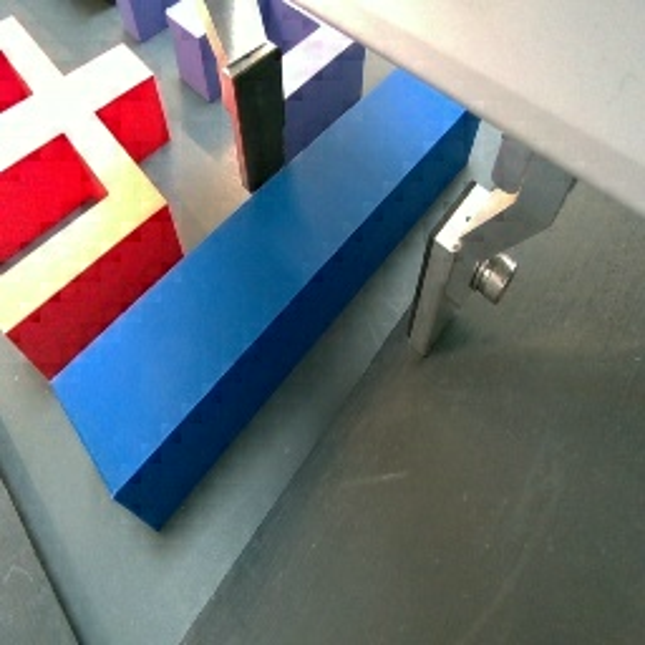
Operator: How far is the spot at (217, 399) from where the picture was taken?
Robot: 12.5 centimetres.
Operator: Which one's further back, the spot at (537, 353) or the spot at (510, 590)?
Robot: The spot at (537, 353).
Operator: Please report the distance between the lens and the spot at (497, 235).
Robot: 10.0 centimetres.
Operator: What's the z-distance of the spot at (502, 308) from the camera?
Robot: 12.3 centimetres.
Operator: distance from camera to the spot at (190, 467)?
Robot: 13.3 centimetres.
Operator: distance from camera to the spot at (437, 159)?
Robot: 17.5 centimetres.
Operator: What's the as-the-crow-flies distance from the spot at (502, 308) to the spot at (437, 159)?
Robot: 7.3 centimetres.
Operator: The spot at (217, 399) and the spot at (190, 467): distance?
Robot: 2.3 centimetres.
